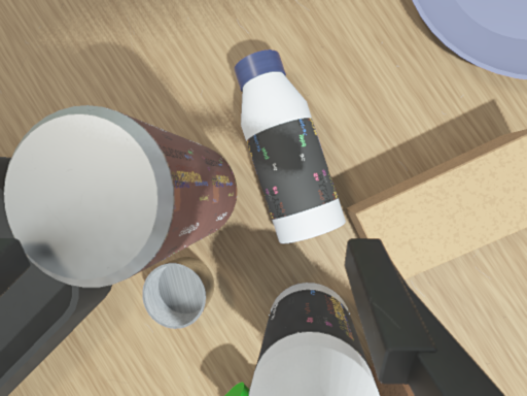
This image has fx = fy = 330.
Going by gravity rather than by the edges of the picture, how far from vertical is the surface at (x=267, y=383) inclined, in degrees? approx. 31°
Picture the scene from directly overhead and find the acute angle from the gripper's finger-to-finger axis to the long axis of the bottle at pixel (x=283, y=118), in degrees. approx. 72°
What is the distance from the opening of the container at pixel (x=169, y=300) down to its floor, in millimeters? approx. 19 mm
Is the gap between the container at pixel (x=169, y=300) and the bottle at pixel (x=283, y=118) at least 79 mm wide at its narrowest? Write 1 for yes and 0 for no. 0
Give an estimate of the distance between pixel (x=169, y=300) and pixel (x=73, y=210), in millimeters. approx. 138 mm
